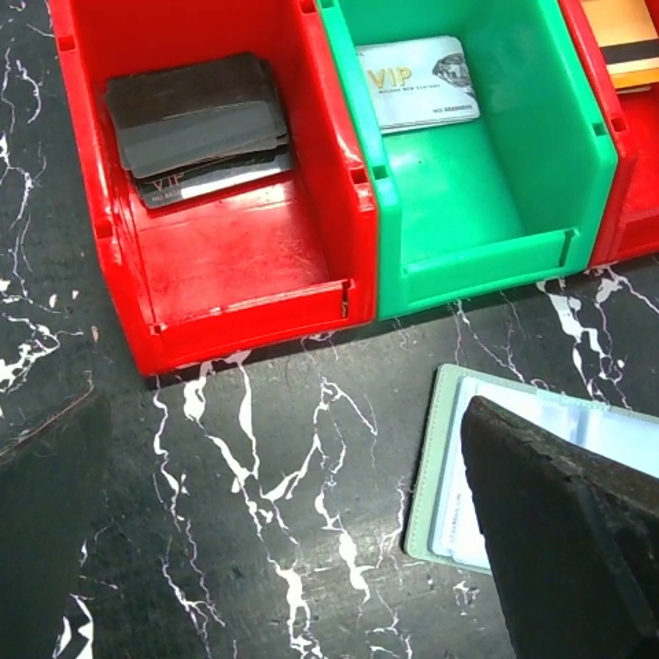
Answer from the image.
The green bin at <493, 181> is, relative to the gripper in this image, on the right.
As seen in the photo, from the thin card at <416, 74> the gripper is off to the left.
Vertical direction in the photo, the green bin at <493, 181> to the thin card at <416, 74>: up.
